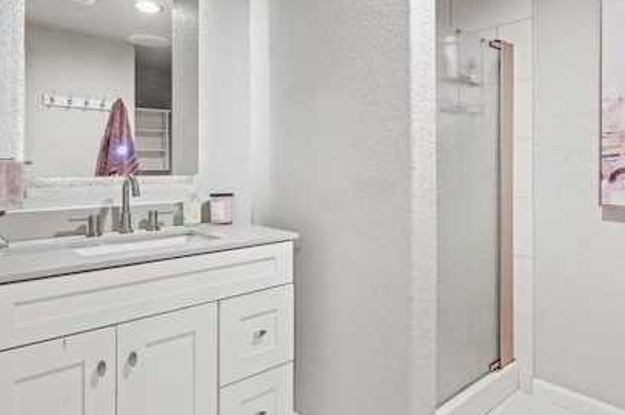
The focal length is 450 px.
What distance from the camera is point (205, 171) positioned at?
7.05 feet

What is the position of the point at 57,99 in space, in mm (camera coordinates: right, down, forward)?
(-928, -411, 1820)

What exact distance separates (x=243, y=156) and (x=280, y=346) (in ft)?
2.99

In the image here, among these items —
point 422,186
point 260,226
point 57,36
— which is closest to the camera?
point 422,186

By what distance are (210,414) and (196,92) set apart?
1295 mm

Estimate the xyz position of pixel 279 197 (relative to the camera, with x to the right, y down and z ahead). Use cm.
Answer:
(-14, -5, 215)

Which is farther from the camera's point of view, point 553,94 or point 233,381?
point 553,94

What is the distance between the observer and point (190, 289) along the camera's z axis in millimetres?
1584

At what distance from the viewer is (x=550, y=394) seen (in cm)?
217

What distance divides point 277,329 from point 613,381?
1517 millimetres

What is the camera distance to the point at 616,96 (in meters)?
1.79

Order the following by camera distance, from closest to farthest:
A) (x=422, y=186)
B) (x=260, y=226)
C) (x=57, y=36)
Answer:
(x=422, y=186) < (x=57, y=36) < (x=260, y=226)

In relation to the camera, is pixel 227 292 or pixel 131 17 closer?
pixel 227 292

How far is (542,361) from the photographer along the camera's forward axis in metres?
2.21

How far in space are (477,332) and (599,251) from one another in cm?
68

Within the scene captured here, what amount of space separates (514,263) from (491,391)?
0.63 metres

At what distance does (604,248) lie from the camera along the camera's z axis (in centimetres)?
192

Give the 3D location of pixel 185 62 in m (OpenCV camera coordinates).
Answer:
(-0.55, -0.65, 2.07)

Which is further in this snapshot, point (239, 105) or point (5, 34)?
point (239, 105)

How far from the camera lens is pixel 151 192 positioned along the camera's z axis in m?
2.05

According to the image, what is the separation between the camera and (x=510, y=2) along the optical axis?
7.18 feet

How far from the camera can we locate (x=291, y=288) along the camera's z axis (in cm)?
185

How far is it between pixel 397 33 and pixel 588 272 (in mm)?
1437
